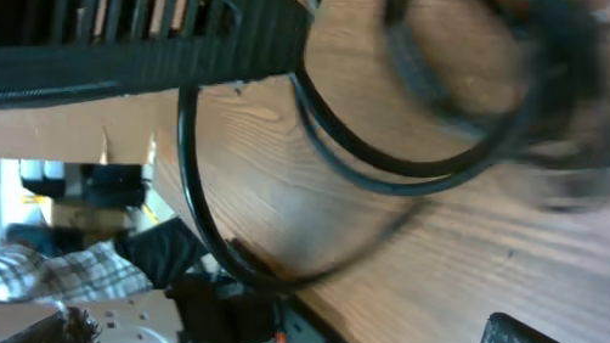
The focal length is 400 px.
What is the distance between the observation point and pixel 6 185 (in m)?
3.299

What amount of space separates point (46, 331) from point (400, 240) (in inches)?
12.94

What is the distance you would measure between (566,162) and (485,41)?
10.9cm

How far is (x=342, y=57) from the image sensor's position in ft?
1.412

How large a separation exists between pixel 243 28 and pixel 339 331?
40.6 centimetres

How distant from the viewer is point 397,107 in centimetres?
37.3

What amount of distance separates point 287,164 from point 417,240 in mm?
205

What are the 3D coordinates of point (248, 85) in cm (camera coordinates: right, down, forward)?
(-8.3, -12.4, 57.5)

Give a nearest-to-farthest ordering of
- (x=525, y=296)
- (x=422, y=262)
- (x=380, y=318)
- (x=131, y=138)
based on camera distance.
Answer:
(x=525, y=296) < (x=422, y=262) < (x=380, y=318) < (x=131, y=138)

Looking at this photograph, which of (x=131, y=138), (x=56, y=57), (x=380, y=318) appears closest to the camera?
(x=56, y=57)

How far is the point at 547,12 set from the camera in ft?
0.912

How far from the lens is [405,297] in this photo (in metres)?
0.364

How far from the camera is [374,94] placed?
1.298ft

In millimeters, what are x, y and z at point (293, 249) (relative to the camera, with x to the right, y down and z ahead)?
(-15, 98, 491)

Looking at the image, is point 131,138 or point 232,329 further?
point 131,138

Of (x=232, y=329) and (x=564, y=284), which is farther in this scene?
(x=232, y=329)

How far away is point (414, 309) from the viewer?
14.01 inches

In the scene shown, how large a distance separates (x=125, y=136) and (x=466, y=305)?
2.555ft

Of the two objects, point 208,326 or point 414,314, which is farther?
point 208,326

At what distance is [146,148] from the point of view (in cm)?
89.1

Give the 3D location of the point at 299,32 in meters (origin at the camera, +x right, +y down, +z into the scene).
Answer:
(-0.001, -0.031, 0.089)

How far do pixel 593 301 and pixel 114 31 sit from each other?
0.305 m

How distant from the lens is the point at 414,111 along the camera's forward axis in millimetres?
359
